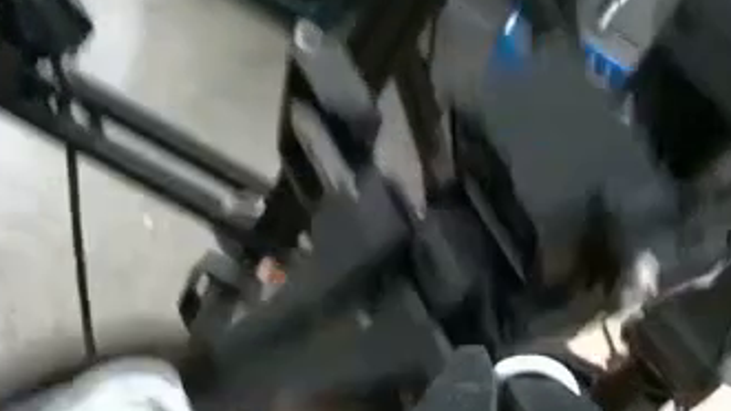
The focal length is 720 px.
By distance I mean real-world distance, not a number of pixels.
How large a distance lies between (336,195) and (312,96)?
4.4cm

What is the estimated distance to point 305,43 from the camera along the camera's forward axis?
23.9cm

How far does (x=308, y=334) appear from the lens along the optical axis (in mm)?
197

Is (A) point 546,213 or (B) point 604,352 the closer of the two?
(A) point 546,213

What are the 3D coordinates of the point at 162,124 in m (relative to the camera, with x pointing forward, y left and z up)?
(0.662, 0.179, 0.070)

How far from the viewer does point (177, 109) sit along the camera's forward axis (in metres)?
1.926

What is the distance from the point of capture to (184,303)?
23.11 inches

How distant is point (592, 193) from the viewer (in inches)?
6.10

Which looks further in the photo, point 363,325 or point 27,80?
point 27,80

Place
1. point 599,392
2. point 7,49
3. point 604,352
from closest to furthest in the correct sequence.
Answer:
point 7,49 → point 599,392 → point 604,352

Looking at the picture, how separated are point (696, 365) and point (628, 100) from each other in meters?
0.433

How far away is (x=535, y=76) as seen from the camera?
168mm

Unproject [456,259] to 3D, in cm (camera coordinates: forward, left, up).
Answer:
(19.5, -2.5, -1.5)

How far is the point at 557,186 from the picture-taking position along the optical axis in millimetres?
156

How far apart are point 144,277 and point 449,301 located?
139.1cm

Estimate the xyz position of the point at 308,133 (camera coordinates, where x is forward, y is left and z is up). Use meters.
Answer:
(0.242, 0.018, 0.023)

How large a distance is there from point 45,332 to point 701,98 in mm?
1331

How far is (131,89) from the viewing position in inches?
75.06

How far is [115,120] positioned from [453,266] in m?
0.517

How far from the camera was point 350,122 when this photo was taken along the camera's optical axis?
0.229m

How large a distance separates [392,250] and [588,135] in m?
0.064

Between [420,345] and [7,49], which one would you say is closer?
[420,345]

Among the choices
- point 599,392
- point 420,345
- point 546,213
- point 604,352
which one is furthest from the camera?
point 604,352
